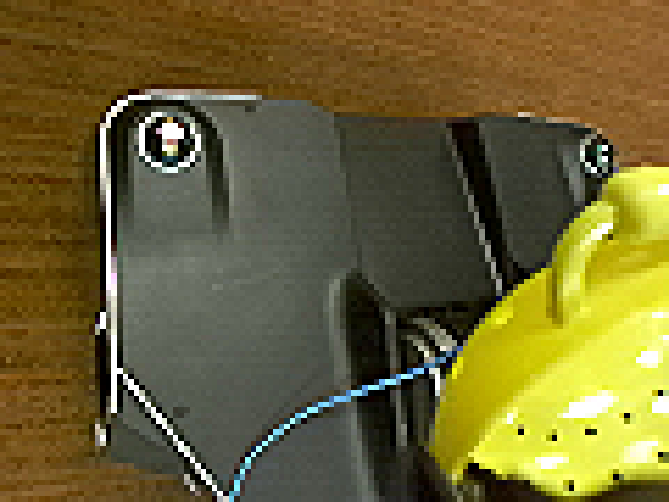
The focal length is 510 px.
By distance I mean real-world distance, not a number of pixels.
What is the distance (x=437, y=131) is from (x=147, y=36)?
37.6 cm

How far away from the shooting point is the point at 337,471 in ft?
1.406

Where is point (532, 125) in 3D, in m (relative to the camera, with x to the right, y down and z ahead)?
(0.260, -0.165, 0.659)

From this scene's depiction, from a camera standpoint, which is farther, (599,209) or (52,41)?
(52,41)

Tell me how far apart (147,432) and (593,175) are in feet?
1.992

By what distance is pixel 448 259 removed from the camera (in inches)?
22.99

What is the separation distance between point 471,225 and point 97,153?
1.355 feet

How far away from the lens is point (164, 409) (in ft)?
1.337

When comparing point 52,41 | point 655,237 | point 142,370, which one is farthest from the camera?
point 52,41

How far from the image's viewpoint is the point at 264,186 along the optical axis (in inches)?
19.29

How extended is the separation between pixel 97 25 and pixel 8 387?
1.357 ft

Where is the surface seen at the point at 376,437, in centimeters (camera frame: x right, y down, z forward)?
(3.6, 16.1, 43.4)

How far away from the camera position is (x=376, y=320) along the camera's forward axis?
1.466 ft

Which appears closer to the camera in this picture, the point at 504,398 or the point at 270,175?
the point at 504,398

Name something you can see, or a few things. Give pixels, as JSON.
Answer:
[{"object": "yellow dish", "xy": [660, 365]}]

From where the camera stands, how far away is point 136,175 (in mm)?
452

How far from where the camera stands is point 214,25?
66.2 cm

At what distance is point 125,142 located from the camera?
45.5 centimetres
